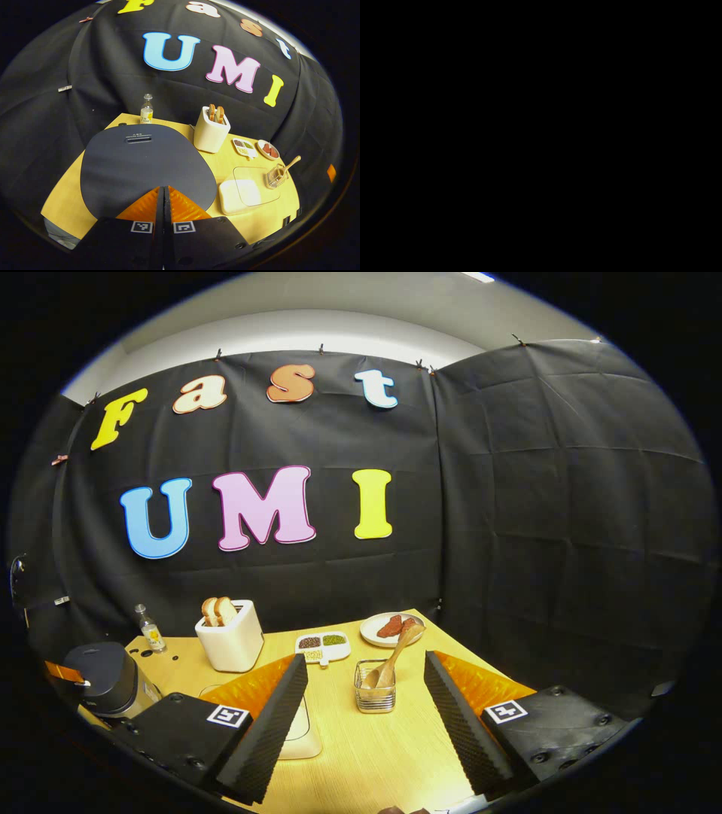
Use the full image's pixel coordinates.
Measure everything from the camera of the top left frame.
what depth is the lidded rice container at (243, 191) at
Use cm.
37.3

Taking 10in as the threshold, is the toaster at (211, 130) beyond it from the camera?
Yes.

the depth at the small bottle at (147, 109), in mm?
565

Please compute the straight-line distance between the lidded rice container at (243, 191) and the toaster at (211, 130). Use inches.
12.4

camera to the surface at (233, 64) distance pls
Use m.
0.561

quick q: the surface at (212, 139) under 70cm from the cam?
Yes.

